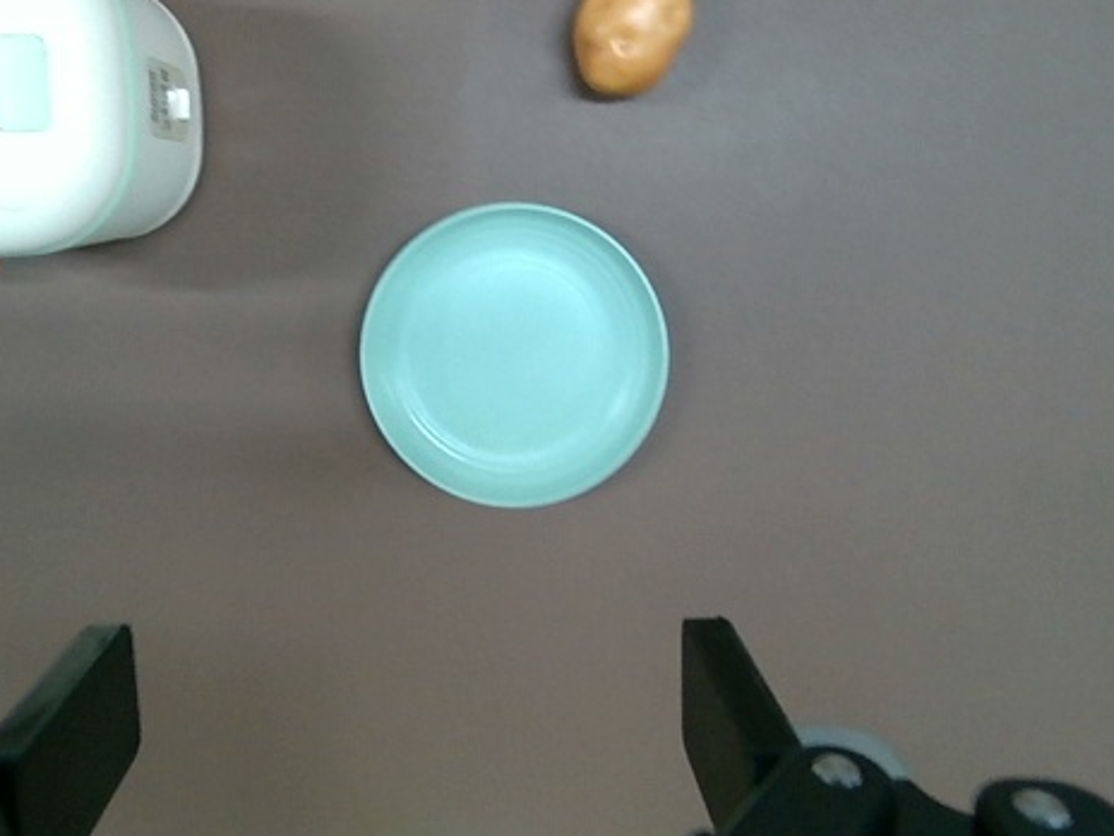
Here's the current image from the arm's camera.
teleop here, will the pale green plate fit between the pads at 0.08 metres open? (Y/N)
N
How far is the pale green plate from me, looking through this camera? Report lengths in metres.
Approx. 0.611 metres
